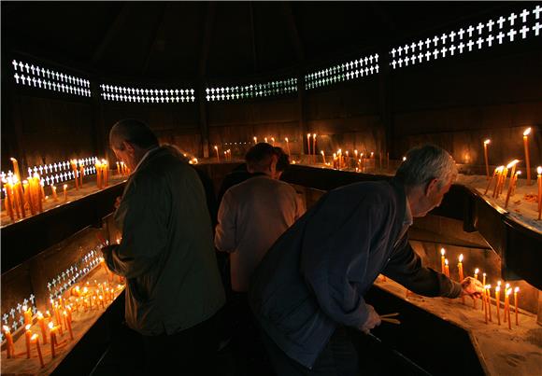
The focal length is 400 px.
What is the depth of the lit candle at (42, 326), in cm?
359.0
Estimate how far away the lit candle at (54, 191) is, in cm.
439.1
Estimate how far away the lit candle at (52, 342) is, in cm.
350.6
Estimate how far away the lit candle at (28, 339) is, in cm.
335.0
